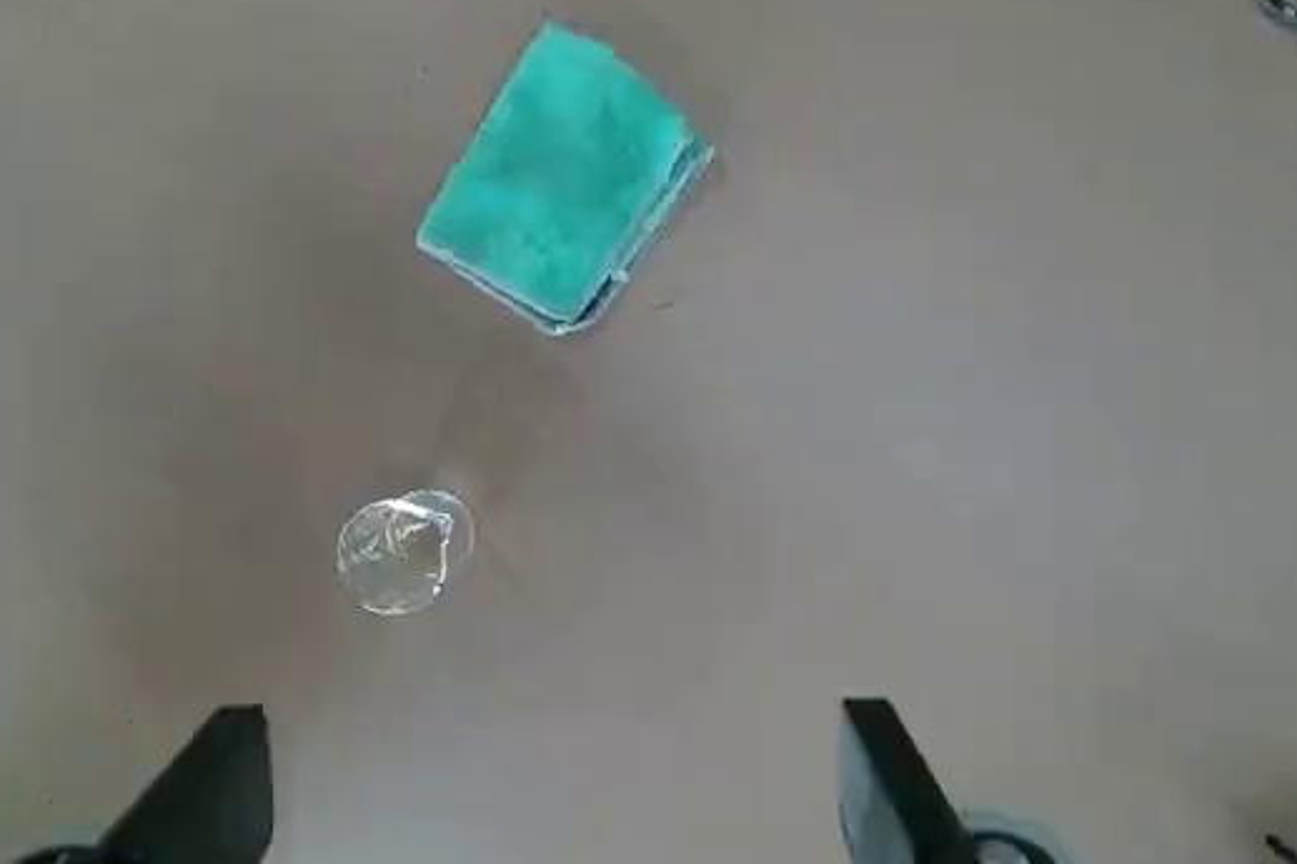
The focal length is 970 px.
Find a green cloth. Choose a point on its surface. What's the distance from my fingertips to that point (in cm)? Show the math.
Where the fingertips would meet: pixel (563, 707), depth ≈ 15.6 cm
Green cloth: pixel (577, 164), depth ≈ 54.0 cm
Ahead = object depth - fingertip depth = 54.0 - 15.6 = 38.4 cm
Right of the fingertips ≈ -1.4 cm
Down from the fingertips ≈ -16.8 cm
Distance = √(ahead² + right² + down²) = √(38.4² + (-1.4)² + (-16.8)²) = 41.9 cm
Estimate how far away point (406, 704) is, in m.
0.576
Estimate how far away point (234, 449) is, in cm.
58.6
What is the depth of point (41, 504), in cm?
60.2
